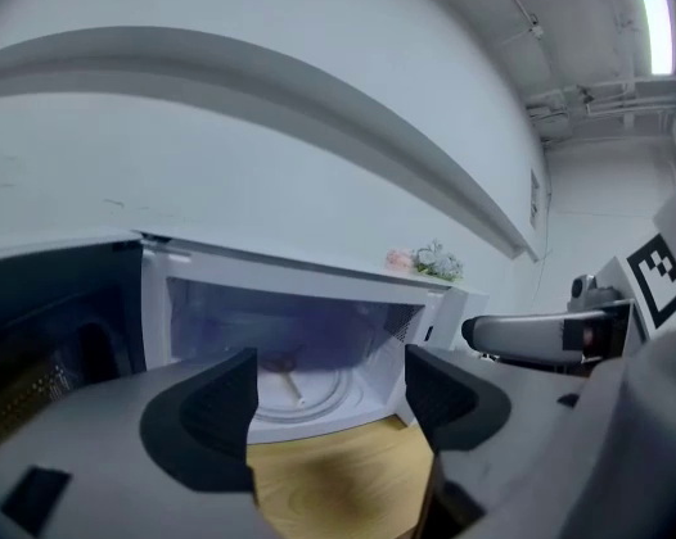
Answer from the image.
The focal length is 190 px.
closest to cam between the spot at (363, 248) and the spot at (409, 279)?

the spot at (409, 279)

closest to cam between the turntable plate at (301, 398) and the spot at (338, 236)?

the turntable plate at (301, 398)

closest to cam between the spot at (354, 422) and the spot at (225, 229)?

the spot at (354, 422)

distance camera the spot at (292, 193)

57.7 centimetres

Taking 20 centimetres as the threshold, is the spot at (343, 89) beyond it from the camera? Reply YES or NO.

YES

